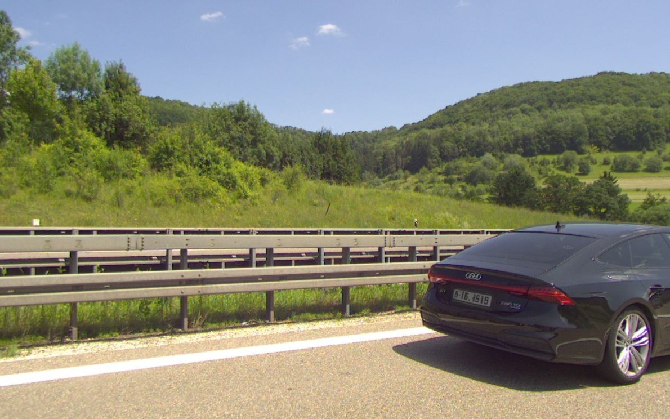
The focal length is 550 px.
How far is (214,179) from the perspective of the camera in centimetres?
3376

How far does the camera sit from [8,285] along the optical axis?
555cm

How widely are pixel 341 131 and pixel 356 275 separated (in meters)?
70.0

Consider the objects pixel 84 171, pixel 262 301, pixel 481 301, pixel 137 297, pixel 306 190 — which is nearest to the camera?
pixel 481 301

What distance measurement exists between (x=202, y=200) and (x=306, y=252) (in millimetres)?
23669

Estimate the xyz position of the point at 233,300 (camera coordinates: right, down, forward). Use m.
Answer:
(-1.46, 1.27, 7.93)

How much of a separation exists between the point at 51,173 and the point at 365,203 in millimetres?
20379

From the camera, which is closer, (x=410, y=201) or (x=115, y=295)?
(x=115, y=295)

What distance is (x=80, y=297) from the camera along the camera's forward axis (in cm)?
594

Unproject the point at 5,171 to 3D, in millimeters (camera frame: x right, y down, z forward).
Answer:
(-18172, -2028, 29109)

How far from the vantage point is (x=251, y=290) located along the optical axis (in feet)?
27.0

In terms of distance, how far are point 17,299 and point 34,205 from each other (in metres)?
23.8

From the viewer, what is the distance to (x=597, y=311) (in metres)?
5.00

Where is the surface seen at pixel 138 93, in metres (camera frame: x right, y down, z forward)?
(-18.19, -10.32, 49.77)

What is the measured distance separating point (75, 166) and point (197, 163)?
332 inches

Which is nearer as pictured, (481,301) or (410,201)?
(481,301)

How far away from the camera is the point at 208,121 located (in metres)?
60.1

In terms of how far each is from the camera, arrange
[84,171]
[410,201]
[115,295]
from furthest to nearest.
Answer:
[410,201] → [84,171] → [115,295]

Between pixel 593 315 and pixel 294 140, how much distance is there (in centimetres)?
6677

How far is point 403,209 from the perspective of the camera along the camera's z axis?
39.7 meters

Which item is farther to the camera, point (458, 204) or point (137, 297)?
point (458, 204)

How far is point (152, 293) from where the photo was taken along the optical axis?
6451 millimetres

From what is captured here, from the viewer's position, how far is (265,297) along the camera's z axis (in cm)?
794
